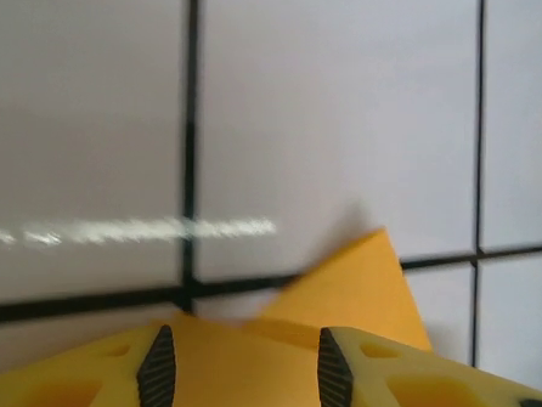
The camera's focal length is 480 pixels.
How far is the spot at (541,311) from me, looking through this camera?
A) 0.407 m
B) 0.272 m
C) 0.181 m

C) 0.181 m

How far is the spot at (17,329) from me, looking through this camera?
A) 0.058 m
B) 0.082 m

B) 0.082 m

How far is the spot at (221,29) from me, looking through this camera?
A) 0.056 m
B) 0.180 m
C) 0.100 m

C) 0.100 m

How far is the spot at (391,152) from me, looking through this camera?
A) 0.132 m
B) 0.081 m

A) 0.132 m

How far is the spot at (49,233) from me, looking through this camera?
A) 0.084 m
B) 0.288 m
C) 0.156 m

A) 0.084 m

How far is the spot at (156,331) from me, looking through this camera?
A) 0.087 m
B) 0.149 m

A) 0.087 m

